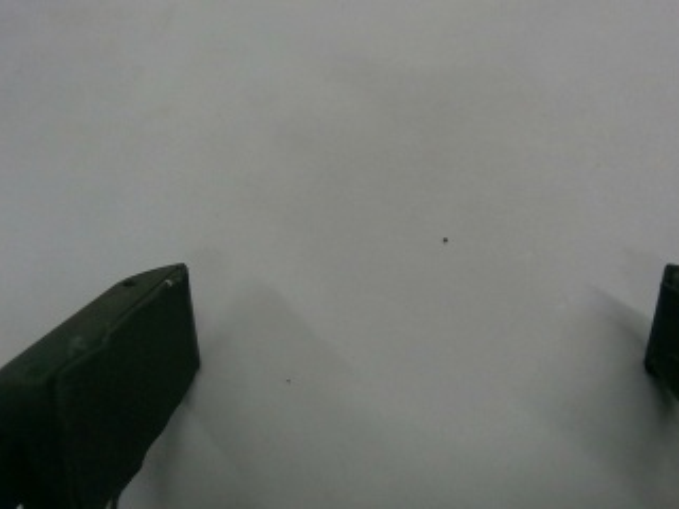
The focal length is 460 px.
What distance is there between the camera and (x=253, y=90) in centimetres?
12.9

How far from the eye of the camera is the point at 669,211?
0.338 feet

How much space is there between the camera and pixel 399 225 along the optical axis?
10.8cm

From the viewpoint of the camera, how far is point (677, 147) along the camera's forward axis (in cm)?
11.0

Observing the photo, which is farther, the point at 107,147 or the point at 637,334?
the point at 107,147

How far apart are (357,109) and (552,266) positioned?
0.064 meters

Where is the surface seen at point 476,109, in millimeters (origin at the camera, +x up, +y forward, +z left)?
(39, 120, -37)

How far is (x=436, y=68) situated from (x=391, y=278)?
2.52 inches

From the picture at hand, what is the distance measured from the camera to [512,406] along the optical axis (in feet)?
0.293

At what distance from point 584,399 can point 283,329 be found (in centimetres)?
6.3

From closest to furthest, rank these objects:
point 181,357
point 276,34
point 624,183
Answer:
point 181,357
point 624,183
point 276,34

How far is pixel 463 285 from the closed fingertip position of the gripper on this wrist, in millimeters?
14

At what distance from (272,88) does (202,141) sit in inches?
0.95

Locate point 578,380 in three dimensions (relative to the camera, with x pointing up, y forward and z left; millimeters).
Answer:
(-26, 90, -49)

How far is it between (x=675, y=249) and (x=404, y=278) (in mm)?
63

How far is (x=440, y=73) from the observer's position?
0.413ft

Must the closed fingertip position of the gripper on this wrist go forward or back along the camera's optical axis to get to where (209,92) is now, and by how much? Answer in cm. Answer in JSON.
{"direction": "forward", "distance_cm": 1.8}

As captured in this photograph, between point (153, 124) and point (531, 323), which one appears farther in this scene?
point (153, 124)

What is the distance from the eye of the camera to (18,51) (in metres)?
0.142

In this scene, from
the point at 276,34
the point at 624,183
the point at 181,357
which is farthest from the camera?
the point at 276,34

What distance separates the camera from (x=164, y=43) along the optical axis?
139 mm

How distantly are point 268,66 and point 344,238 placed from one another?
59 millimetres

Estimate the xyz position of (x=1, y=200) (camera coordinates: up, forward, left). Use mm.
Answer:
(13, 120, 83)

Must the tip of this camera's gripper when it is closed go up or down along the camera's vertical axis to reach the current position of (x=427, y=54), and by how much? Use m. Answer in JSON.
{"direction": "up", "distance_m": 0.064}

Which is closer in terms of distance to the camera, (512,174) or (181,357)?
(181,357)

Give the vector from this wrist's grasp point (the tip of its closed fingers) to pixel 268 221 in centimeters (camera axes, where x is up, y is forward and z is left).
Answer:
(1.4, 0.0, 3.5)

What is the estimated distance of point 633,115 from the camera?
11.5 centimetres
